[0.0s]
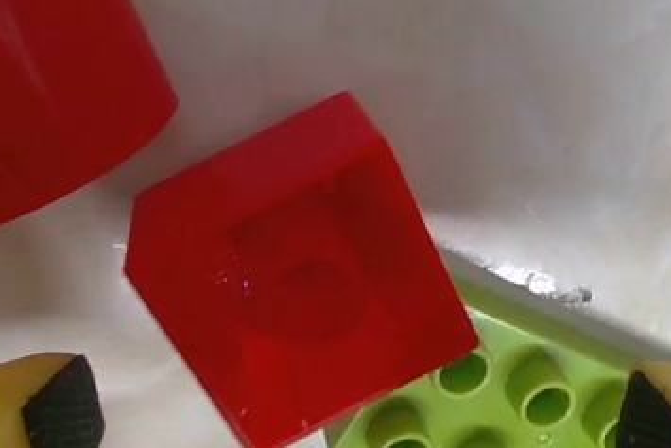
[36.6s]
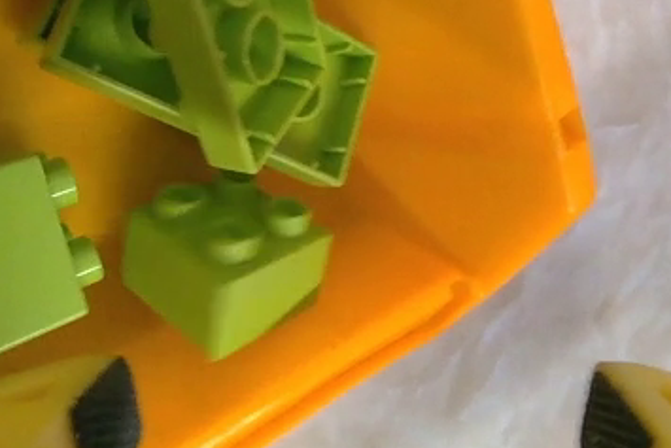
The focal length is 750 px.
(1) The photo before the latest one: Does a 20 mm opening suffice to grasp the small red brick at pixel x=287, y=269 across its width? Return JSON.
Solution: {"value": false}
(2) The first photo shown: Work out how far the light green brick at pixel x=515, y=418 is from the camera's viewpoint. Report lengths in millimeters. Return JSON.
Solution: {"value_mm": 116}
